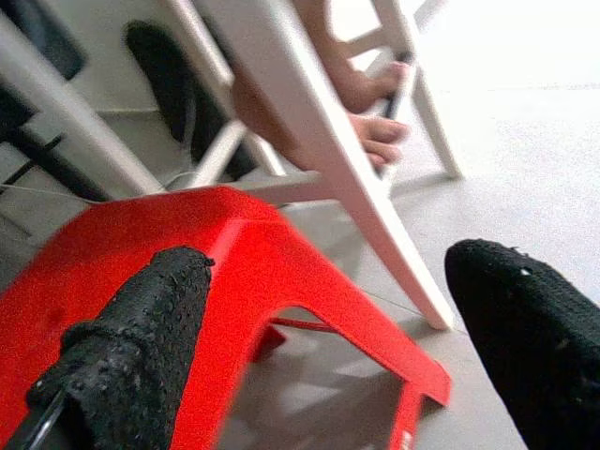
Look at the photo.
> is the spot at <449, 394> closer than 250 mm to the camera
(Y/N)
N.
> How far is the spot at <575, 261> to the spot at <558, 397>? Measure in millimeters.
642 mm.
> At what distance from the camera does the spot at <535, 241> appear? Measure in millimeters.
631 mm.
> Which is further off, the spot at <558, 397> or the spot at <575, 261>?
The spot at <575, 261>.
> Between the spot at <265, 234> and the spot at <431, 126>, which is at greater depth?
The spot at <431, 126>.
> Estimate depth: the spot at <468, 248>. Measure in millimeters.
92 mm.
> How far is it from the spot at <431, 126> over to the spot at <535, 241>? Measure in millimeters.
269 mm.
